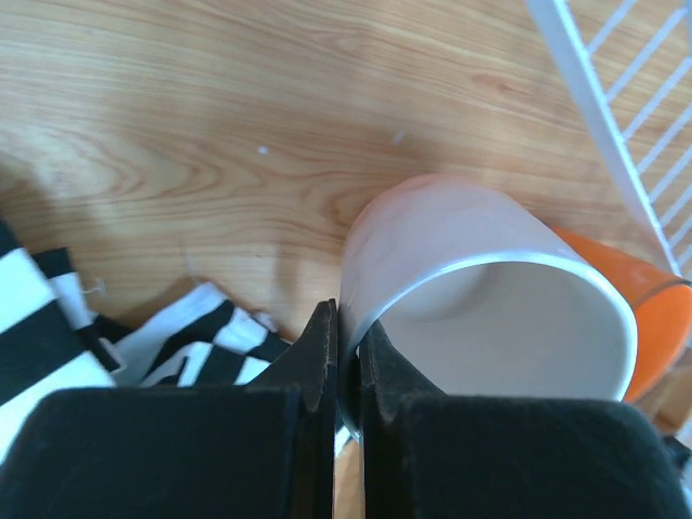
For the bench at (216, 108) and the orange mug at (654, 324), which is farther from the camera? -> The orange mug
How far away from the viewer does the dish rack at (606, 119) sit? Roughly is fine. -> 7 inches
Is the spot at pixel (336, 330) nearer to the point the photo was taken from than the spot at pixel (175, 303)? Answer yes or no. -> Yes
